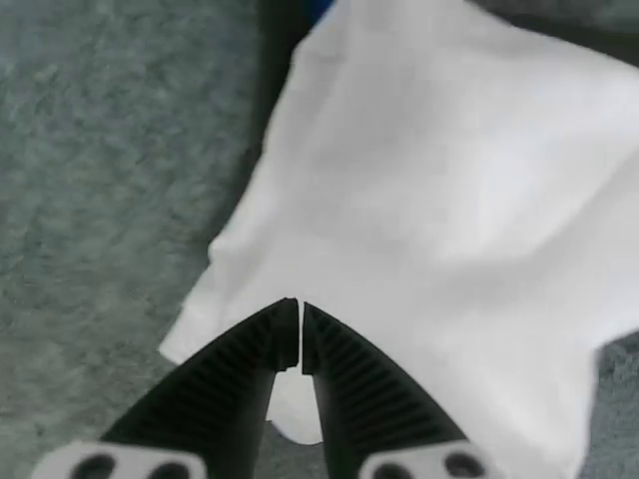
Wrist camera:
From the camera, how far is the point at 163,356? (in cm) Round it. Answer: 22
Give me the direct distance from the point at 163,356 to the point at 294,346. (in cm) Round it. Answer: 12
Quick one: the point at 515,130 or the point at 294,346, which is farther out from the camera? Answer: point at 515,130
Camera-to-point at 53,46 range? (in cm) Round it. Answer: 19
